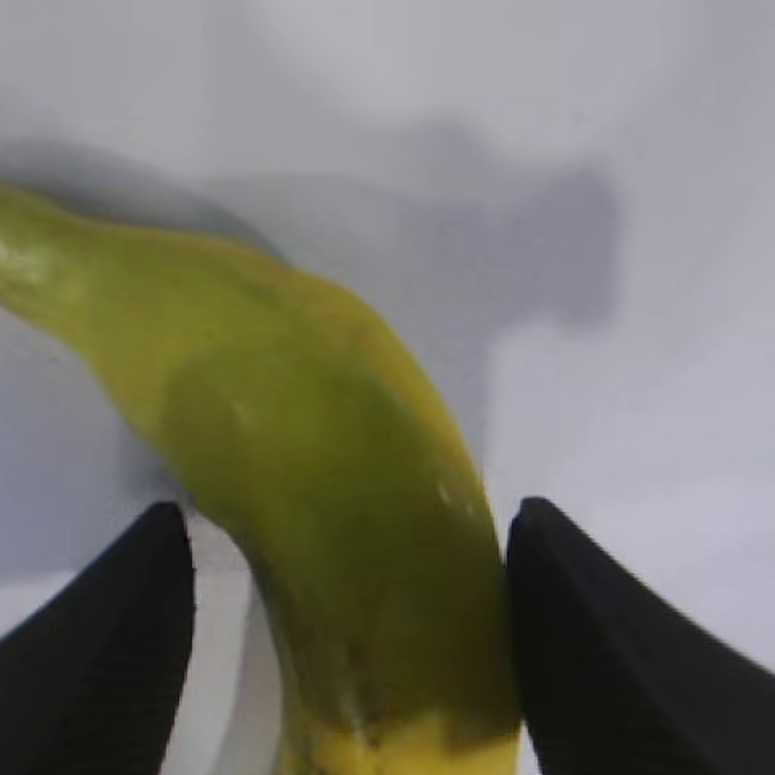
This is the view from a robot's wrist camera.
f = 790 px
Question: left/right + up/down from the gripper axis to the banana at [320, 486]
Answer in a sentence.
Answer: The planar move that aligns the end effector with the banana at [320, 486] is 0.3 centimeters left and 2.1 centimeters up.

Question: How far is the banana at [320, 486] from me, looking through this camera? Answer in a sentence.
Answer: The z-distance from the camera to the banana at [320, 486] is 9.3 centimeters.

